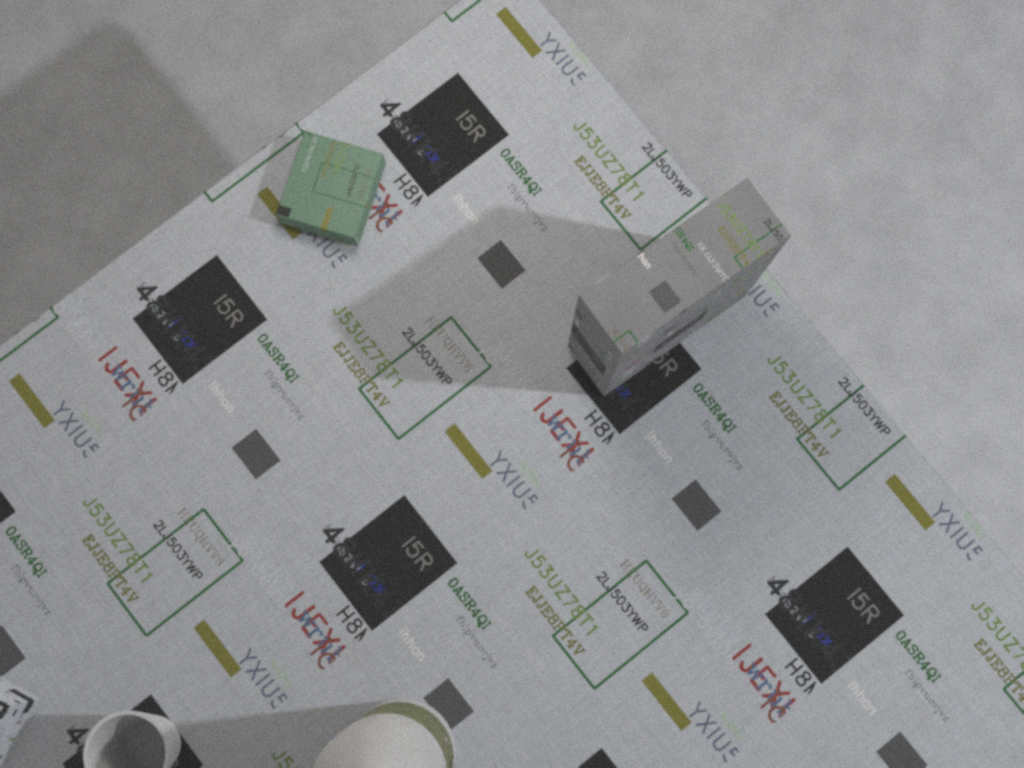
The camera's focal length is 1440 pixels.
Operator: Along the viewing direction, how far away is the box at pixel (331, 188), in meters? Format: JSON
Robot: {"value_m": 1.22}
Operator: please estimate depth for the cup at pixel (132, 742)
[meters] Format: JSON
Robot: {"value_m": 1.18}
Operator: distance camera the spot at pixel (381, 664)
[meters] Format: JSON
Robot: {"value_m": 1.19}
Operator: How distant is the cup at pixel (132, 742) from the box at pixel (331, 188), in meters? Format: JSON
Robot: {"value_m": 0.49}
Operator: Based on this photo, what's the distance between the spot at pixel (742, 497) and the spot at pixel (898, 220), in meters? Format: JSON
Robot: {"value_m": 0.82}
